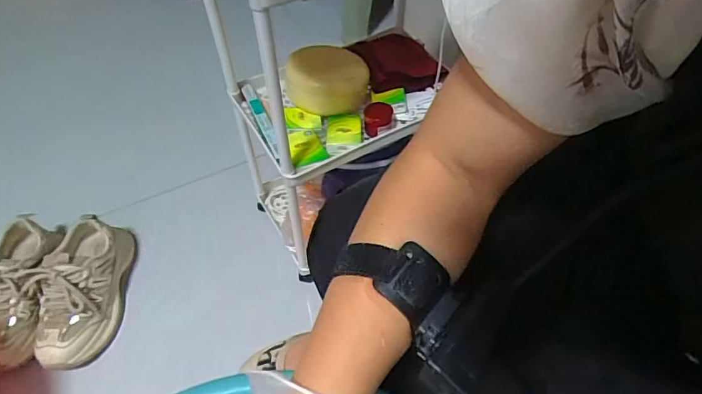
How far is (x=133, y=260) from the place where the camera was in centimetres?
88.2

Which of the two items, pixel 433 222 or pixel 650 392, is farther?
pixel 650 392

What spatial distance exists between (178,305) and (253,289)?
0.138m

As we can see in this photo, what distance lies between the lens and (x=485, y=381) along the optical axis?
46.4 cm

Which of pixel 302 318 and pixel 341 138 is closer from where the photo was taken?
pixel 341 138

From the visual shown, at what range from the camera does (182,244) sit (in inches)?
35.75

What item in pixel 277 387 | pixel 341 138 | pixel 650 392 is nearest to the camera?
pixel 277 387

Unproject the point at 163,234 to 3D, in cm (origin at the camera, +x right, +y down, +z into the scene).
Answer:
(-37.0, 7.5, 92.0)

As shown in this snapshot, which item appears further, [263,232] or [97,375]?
[263,232]

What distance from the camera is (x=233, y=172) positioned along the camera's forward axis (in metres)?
0.993

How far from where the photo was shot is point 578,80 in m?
0.206

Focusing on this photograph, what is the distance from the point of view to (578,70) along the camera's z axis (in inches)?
7.94

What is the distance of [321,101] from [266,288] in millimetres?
377

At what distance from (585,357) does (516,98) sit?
33.4 centimetres

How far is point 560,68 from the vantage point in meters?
0.197

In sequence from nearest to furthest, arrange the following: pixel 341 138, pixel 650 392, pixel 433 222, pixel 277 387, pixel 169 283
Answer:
1. pixel 277 387
2. pixel 433 222
3. pixel 650 392
4. pixel 341 138
5. pixel 169 283

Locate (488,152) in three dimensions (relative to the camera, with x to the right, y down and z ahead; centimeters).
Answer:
(7.5, -2.4, 25.4)

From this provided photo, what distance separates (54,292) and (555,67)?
783 millimetres

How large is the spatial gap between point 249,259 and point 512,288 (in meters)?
0.549

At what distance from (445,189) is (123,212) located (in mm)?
820

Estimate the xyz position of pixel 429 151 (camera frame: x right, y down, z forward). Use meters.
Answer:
(0.048, -0.028, 0.285)

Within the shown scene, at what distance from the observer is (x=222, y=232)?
922mm

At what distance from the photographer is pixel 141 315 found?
831 millimetres
